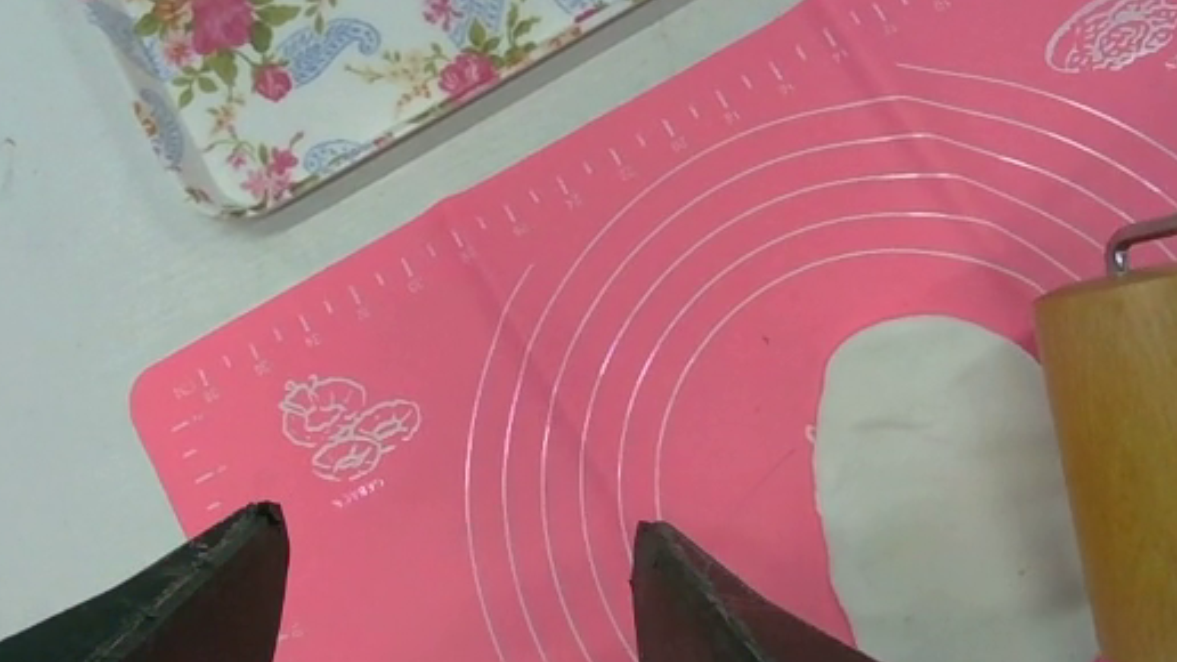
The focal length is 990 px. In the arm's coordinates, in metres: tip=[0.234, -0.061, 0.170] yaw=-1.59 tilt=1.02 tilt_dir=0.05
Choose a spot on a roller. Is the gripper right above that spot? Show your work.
Roller: at (1173, 510)
Where the gripper would land: (531, 545)
Offset right in the picture ≈ 0.150 m
Offset up in the picture ≈ 0.008 m
Picture right, in the arm's axes = (cos(yaw), sin(yaw)) = (cos(-1.59), sin(-1.59)) = (-0.019, -1.000)
Picture up, in the arm's axes = (-sin(yaw), cos(yaw)) = (1.000, -0.019)
Move = offset right · picture right + offset up · picture up = 0.150 · (-0.019, -1.000) + 0.008 · (1.000, -0.019) = (0.005, -0.150) m
New position = tip + move = (0.234, -0.061) + (0.005, -0.150) = (0.239, -0.211) m
Distance to move = √(0.005² + (-0.150)²) = 0.150 m
Lined up (within 0.02 m)? 0.150 ≥ 0.02, so no
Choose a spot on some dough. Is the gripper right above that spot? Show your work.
Dough: at (938, 475)
Where the gripper would land: (531, 545)
Offset right in the picture ≈ 0.123 m
Offset up in the picture ≈ 0.021 m
Picture right, in the arm's axes = (cos(yaw), sin(yaw)) = (cos(-1.59), sin(-1.59)) = (-0.019, -1.000)
Picture up, in the arm's axes = (-sin(yaw), cos(yaw)) = (1.000, -0.019)
Move = offset right · picture right + offset up · picture up = 0.123 · (-0.019, -1.000) + 0.021 · (1.000, -0.019) = (0.019, -0.123) m
New position = tip + move = (0.234, -0.061) + (0.019, -0.123) = (0.253, -0.184) m
Distance to move = √(0.019² + (-0.123)²) = 0.124 m
Lined up (within 0.02 m)? 0.124 ≥ 0.02, so no
